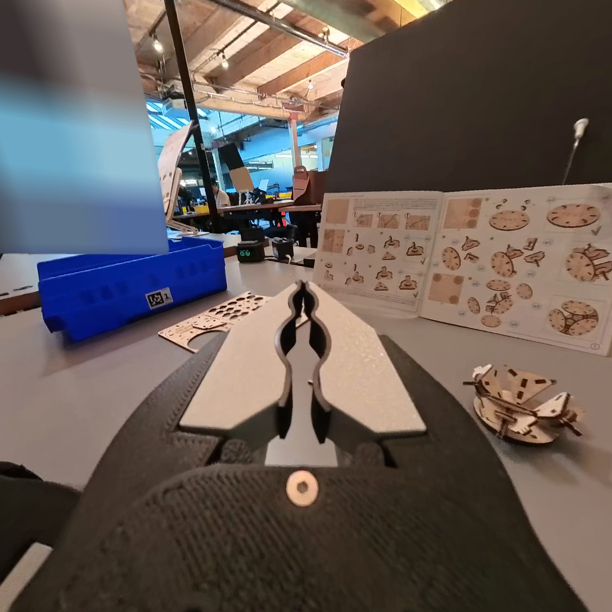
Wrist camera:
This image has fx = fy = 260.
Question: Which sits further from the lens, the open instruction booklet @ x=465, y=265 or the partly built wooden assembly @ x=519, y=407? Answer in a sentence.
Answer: Checking the partly built wooden assembly @ x=519, y=407 against the open instruction booklet @ x=465, y=265, the farther from the camera turns out to be the open instruction booklet.

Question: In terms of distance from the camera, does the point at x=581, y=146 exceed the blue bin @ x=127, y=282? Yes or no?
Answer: no

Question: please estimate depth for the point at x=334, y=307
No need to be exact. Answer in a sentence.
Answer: In this image, the depth of the point at x=334, y=307 is roughly 110 mm.

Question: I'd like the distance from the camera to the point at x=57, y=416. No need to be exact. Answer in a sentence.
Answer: The camera sees the point at x=57, y=416 at a depth of 255 mm.

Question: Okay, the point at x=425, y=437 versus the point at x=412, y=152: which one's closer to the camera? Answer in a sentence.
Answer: Weighing the point at x=425, y=437 against the point at x=412, y=152 for camera distance, the nearer is the point at x=425, y=437.

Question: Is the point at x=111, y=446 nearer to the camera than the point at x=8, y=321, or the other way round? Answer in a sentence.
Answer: When the point at x=8, y=321 and the point at x=111, y=446 are compared by distance to the camera, the closer is the point at x=111, y=446.

